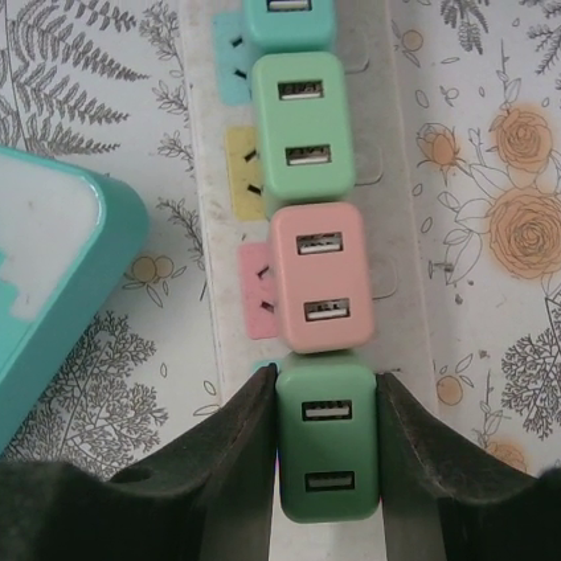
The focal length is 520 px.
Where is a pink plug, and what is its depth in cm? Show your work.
Pixel: (319, 250)
Endpoints: (314, 205), (328, 350)
Size in pixels = sqrt((328 - 314)^2 + (350 - 205)^2) = 146 px
Real size: about 3.9 cm
Depth = focal length * real size / size in pixels = 520 * 3.9 / 146 = 13.9 cm
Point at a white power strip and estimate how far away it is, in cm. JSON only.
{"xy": [301, 548], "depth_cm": 18.7}
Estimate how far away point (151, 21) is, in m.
0.211
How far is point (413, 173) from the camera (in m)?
0.223
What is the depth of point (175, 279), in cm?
21.1
